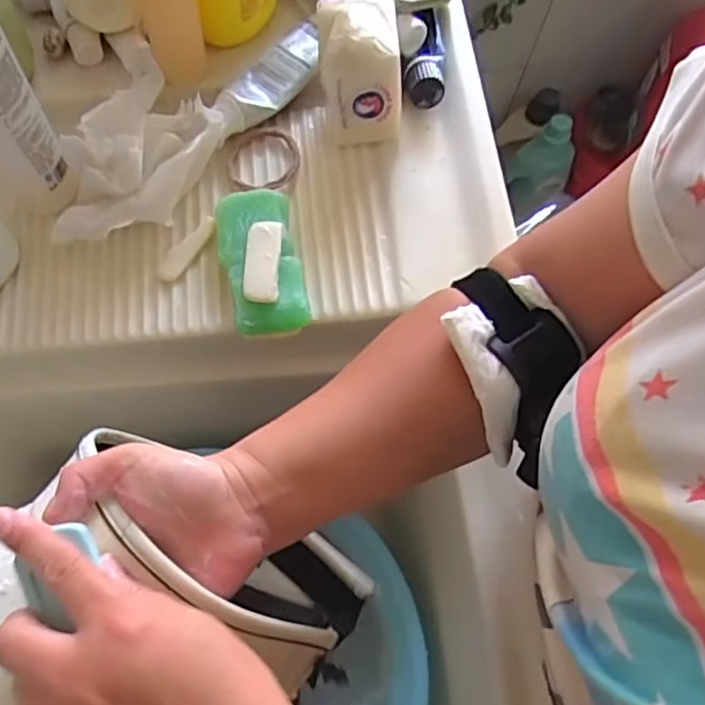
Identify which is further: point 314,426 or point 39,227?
point 39,227

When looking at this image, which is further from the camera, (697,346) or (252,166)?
(252,166)

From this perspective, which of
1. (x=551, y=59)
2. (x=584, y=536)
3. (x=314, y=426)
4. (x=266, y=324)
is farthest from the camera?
(x=551, y=59)

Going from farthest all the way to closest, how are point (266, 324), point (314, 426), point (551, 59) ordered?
point (551, 59), point (266, 324), point (314, 426)

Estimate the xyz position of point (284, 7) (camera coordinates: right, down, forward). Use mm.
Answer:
(-62, -291, 552)

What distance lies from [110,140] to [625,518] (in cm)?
40.3

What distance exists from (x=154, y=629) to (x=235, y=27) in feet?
1.537

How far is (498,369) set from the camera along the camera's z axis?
30.9cm

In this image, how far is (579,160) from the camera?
5.255 ft

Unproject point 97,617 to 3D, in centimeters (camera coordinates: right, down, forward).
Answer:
(-9.8, 10.2, 21.8)

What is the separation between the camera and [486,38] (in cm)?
142.2

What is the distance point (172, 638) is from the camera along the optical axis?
0.220m

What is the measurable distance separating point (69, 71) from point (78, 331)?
0.235 meters

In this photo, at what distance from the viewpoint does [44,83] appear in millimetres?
506

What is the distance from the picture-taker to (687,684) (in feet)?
0.623

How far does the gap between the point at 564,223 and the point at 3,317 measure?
0.372 metres

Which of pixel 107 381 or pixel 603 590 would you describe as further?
pixel 107 381

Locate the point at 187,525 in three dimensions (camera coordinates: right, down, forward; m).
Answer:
(-0.078, 0.082, 0.275)

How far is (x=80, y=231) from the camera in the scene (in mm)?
431

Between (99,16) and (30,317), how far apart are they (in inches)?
9.61

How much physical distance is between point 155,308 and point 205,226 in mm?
74

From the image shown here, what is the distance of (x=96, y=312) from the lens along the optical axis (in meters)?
0.421

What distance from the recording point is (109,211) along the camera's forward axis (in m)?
0.434
